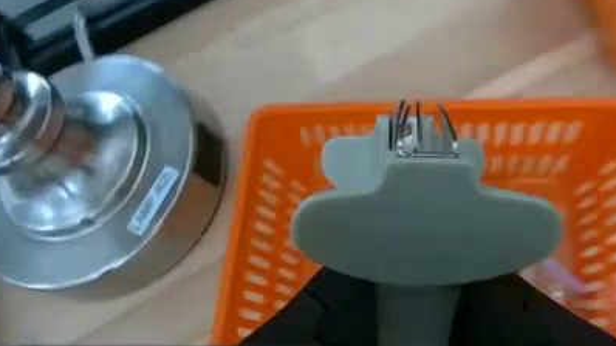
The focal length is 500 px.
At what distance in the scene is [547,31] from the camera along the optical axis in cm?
26.1

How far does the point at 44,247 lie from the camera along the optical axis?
0.803ft

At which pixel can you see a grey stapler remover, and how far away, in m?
(420, 223), 0.070 m

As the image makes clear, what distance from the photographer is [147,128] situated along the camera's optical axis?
253mm

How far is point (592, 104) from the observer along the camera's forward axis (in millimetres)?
177

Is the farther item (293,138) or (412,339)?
(293,138)

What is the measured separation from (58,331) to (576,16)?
1.059 feet

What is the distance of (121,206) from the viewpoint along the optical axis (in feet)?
0.78

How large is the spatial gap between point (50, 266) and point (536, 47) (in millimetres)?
267

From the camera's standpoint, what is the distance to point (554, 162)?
0.681 ft

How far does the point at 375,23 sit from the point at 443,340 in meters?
0.24

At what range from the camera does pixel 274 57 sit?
0.30 m

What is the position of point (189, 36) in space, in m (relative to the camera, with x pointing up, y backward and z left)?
(0.086, -0.321, 0.074)

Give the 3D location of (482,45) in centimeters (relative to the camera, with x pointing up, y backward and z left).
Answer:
(7.1, -26.8, -9.7)

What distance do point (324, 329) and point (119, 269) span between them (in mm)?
198

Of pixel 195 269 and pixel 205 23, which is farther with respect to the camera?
pixel 205 23

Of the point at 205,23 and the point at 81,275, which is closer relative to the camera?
the point at 81,275

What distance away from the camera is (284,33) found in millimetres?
305
